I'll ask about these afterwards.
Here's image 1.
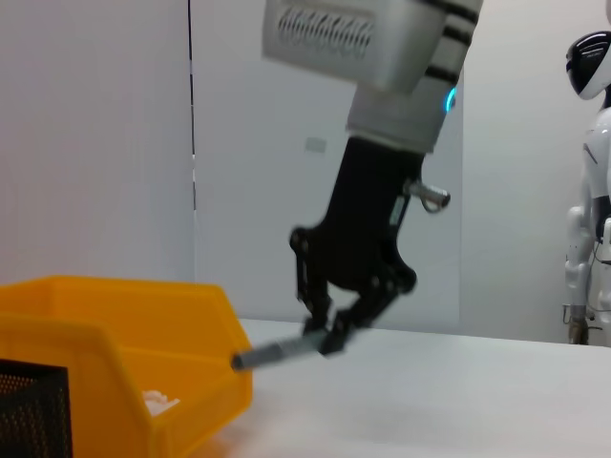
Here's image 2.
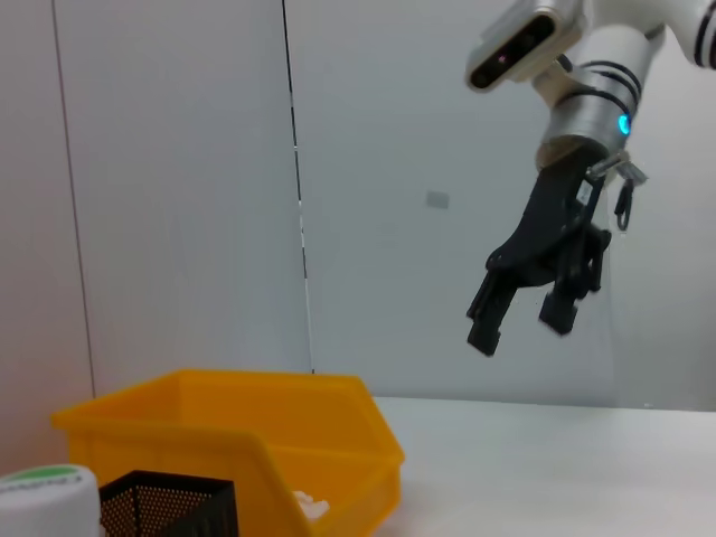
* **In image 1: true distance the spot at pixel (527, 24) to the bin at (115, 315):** 1980 millimetres.
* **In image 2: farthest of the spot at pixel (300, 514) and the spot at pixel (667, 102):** The spot at pixel (667, 102).
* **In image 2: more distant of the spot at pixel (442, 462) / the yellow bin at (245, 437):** The spot at pixel (442, 462).
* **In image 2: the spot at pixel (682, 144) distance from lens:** 2054 millimetres.
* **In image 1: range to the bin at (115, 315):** 510 millimetres.
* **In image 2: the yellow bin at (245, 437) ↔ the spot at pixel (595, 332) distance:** 538 millimetres.
